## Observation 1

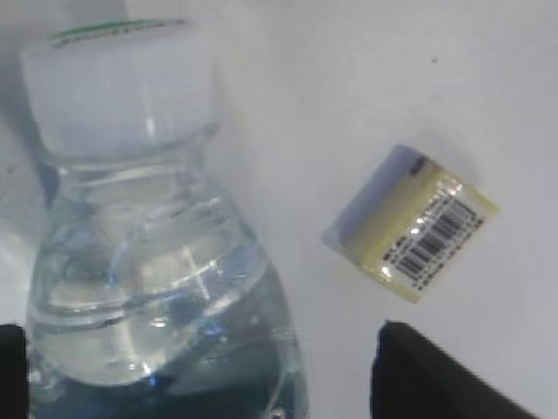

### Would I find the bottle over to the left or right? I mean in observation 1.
Left.

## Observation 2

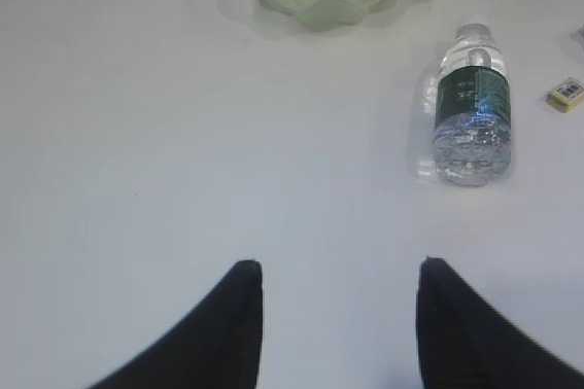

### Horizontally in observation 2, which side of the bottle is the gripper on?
Left.

